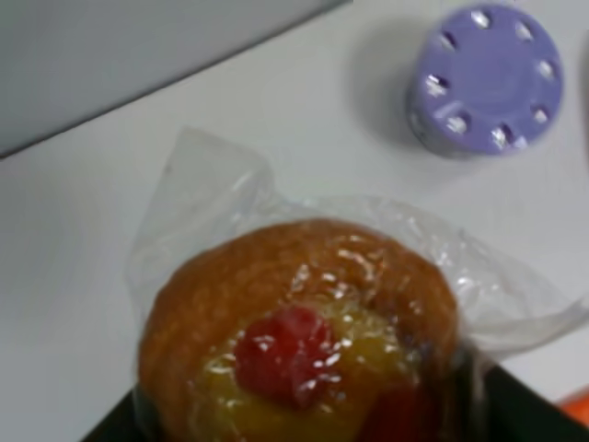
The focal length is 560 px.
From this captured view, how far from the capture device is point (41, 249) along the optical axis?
25.8cm

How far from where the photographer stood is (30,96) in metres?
0.259

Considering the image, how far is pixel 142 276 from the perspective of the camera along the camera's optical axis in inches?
10.29

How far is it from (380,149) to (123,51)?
0.431 feet

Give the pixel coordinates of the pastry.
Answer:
(299, 345)

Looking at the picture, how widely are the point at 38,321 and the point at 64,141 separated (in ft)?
0.274

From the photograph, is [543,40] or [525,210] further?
[525,210]

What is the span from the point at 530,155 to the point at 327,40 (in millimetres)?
118

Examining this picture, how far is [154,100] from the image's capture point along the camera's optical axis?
267 millimetres

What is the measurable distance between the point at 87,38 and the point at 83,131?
0.043 metres

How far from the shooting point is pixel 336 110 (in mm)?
276

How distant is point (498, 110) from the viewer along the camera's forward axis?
208 mm

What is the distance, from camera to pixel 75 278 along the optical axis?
0.259 meters

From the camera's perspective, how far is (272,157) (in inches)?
10.71

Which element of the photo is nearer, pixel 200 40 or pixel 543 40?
pixel 543 40

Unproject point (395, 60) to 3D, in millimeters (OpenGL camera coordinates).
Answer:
(48, 82, -281)

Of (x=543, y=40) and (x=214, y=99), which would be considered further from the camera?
(x=214, y=99)

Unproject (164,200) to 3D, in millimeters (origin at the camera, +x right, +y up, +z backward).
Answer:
(-65, 11, -266)
